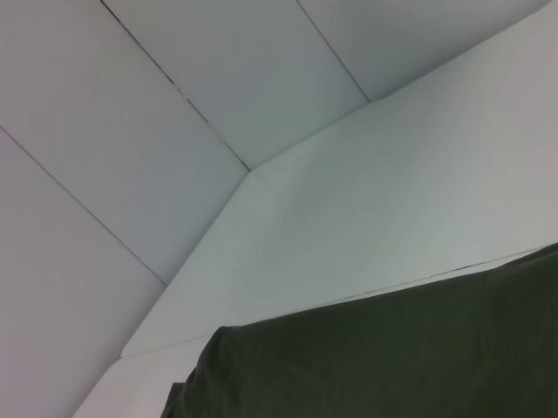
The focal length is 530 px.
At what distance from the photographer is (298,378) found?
533 millimetres

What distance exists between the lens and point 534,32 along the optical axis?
32.48 inches

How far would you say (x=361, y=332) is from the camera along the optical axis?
518 mm

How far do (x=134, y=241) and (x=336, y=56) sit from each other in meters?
0.569

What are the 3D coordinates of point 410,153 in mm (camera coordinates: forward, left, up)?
(788, -188, 85)

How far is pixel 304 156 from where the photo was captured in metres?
1.158

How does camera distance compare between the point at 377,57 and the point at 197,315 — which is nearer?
the point at 197,315

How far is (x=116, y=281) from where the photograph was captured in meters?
1.066

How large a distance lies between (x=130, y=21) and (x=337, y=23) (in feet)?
1.622

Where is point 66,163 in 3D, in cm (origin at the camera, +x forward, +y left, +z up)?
(106.1, 43.2, 9.5)

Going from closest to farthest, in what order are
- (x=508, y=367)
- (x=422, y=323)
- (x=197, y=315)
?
1. (x=508, y=367)
2. (x=422, y=323)
3. (x=197, y=315)

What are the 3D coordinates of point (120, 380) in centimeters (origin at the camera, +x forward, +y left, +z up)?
(88.4, 27.0, -28.2)

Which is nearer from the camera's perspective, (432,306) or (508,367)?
(508,367)

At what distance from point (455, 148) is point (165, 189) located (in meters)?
0.704

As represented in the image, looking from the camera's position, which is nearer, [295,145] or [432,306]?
[432,306]

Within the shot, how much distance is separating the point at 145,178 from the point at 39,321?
37.3cm

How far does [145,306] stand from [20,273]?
0.248 meters

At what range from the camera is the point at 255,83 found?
1198 mm

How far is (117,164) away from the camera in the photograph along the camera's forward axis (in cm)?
113.6

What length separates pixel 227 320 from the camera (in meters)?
0.778

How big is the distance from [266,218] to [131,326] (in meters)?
0.351

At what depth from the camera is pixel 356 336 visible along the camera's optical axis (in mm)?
519

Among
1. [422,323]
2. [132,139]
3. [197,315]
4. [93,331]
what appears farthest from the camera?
[132,139]
